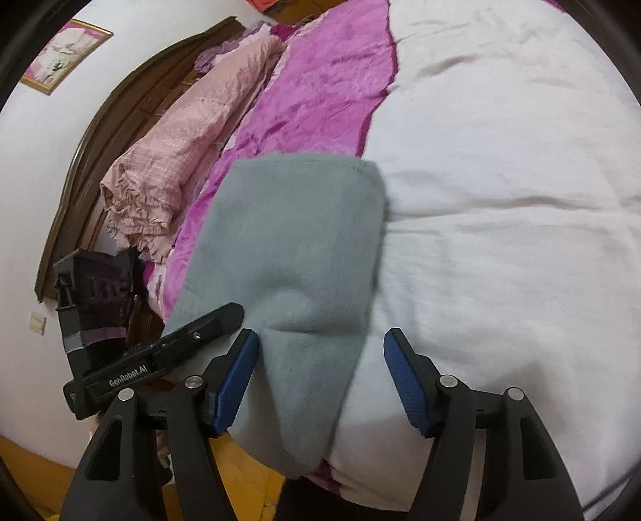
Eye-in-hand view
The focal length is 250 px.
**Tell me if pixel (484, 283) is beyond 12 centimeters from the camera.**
nope

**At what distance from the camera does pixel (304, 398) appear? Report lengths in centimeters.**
10.6 centimeters

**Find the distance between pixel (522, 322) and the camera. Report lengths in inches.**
2.8 inches

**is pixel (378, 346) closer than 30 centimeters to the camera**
yep

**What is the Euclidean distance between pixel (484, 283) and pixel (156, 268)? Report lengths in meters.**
0.686 meters

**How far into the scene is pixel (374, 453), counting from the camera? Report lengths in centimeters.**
9.0 centimeters

